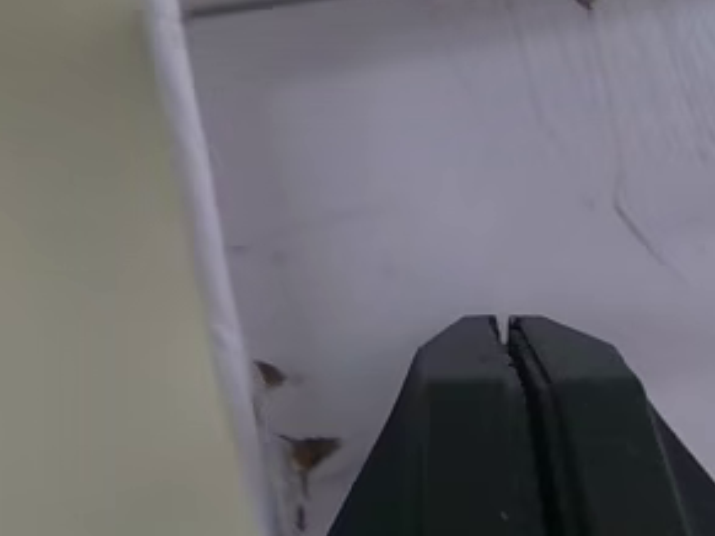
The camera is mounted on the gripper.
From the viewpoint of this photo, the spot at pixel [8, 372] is 10.0 centimeters away.
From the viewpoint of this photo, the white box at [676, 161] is 10.9 centimeters away.
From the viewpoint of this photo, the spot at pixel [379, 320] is 10.3 centimeters away.
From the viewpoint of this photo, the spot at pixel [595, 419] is 7.0 centimeters away.
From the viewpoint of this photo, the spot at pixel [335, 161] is 10.1 centimeters away.
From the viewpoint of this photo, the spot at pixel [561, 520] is 6.4 centimeters away.
